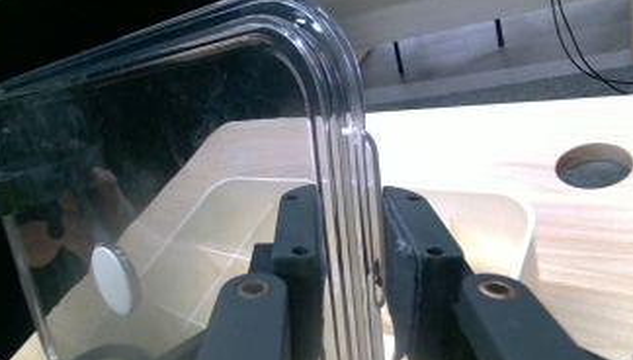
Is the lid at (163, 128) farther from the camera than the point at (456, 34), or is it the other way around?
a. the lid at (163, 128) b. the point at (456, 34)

b.

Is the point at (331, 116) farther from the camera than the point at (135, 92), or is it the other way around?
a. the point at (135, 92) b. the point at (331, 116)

a.

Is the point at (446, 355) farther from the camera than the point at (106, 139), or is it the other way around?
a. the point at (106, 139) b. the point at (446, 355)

a.

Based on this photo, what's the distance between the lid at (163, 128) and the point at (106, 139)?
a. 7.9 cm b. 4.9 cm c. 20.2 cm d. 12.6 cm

b.

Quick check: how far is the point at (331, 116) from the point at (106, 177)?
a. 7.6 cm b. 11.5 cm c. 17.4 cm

c.

